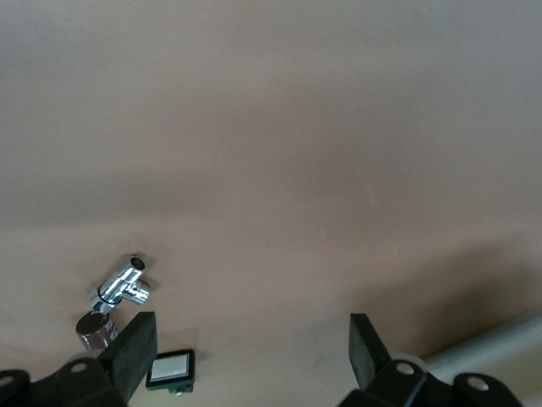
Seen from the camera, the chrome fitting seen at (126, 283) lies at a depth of 0.29 metres.
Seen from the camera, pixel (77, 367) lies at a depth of 0.10 metres.
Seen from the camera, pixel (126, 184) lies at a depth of 0.26 metres.
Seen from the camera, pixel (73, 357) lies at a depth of 0.35 metres.
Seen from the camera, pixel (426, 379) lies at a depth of 0.10 metres.
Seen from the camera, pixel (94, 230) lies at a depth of 0.28 metres.
